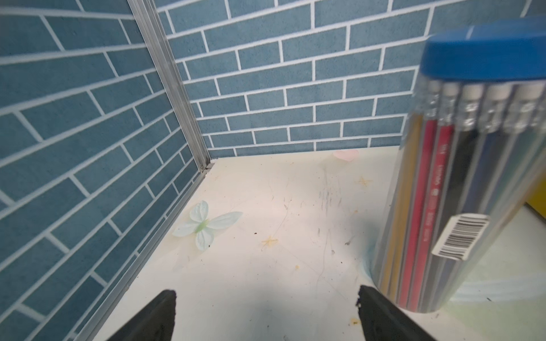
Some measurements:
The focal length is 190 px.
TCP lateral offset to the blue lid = right by 0.09 metres
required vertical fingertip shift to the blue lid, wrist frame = up by 0.10 metres
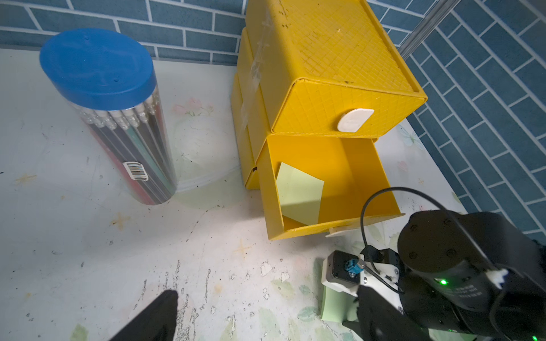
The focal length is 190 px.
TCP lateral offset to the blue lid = left by 0.11 metres
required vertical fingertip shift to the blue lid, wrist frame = up by 0.09 metres
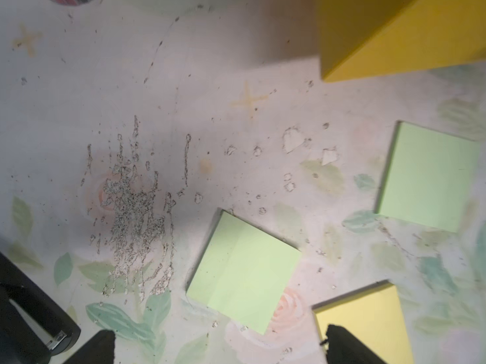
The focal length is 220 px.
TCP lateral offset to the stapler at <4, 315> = left by 0.16 metres
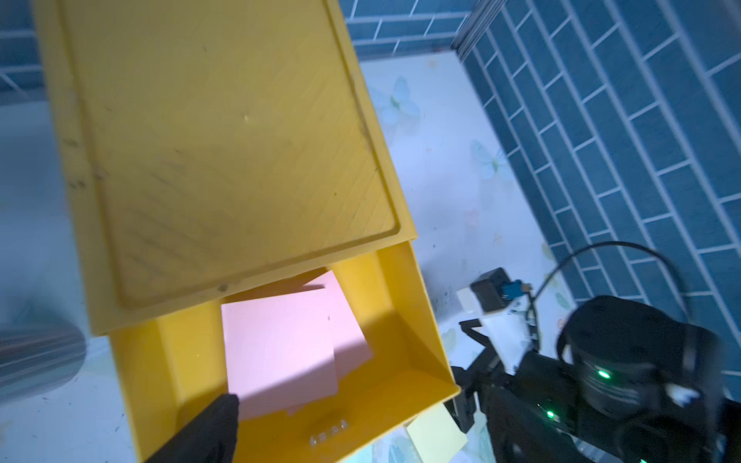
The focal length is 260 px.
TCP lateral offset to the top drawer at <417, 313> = right by 0.04 metres
